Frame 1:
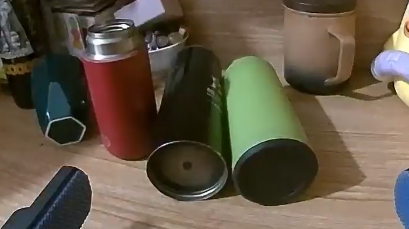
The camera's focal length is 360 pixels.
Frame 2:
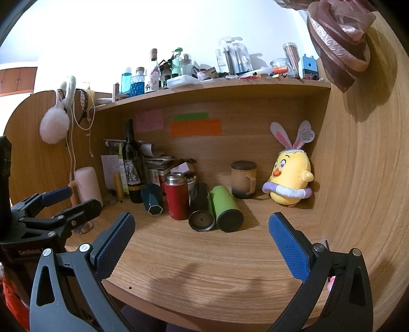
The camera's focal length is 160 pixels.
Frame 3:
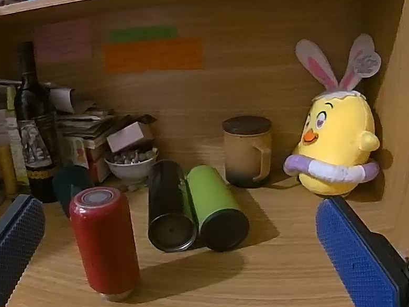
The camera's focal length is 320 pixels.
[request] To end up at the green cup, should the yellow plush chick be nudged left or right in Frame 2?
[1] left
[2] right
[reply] 1
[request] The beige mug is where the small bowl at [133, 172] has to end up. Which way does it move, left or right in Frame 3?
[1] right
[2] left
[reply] 1
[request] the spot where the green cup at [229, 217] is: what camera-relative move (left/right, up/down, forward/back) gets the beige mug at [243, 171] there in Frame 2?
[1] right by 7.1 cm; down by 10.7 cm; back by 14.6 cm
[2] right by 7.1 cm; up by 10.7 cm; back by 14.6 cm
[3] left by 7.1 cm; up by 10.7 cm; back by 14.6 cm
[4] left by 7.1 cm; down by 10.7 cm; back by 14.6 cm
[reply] 4
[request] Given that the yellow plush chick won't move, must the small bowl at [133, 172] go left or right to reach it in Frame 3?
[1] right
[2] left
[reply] 1
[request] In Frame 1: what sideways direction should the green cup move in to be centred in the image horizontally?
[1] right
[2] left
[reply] 2
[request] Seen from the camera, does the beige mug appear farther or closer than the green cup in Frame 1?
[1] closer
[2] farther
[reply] 2
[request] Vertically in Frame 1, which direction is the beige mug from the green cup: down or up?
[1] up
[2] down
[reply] 1
